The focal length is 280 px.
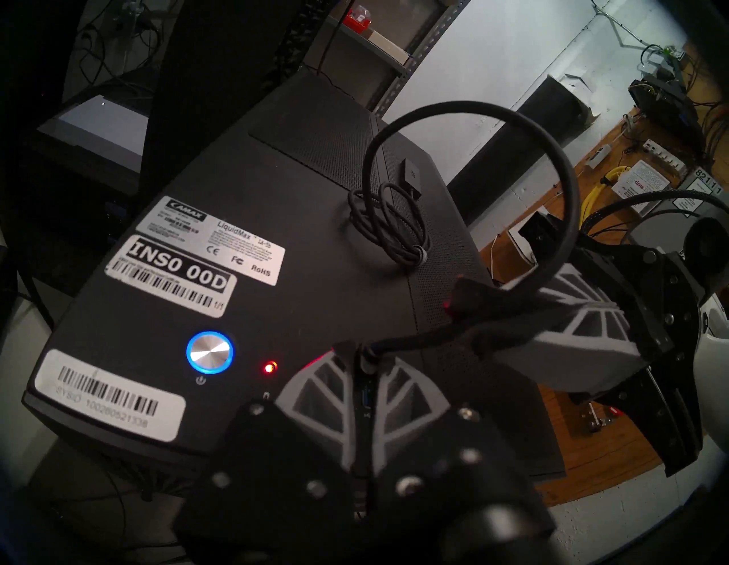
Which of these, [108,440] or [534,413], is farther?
[534,413]

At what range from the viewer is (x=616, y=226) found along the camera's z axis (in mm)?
912

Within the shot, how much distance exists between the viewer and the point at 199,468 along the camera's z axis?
77 millimetres

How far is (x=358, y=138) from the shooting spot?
15.12 inches

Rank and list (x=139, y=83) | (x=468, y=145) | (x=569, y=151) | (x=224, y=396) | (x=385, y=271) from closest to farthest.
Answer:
(x=224, y=396) < (x=385, y=271) < (x=139, y=83) < (x=569, y=151) < (x=468, y=145)

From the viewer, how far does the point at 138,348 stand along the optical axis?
0.087m

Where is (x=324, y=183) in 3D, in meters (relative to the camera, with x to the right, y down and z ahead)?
(-0.034, -0.085, 0.241)

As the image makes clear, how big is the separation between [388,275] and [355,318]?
60 millimetres

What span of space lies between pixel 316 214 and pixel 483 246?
5.161 feet

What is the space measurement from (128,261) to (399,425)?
12.1 centimetres

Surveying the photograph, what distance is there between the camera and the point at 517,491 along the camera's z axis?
0.052 metres

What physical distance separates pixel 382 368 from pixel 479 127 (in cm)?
186.5

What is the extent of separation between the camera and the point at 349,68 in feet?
4.278

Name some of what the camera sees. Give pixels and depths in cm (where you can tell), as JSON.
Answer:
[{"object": "cable", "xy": [393, 229]}, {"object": "red light", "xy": [270, 368], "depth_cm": 11.3}, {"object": "lit blue button", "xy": [210, 352], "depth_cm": 10.2}]

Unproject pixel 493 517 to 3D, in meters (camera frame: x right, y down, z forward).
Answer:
(0.025, 0.046, 0.045)

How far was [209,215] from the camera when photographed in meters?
0.143

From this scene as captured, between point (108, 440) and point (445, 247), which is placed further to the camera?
point (445, 247)

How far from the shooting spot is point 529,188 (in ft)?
4.737
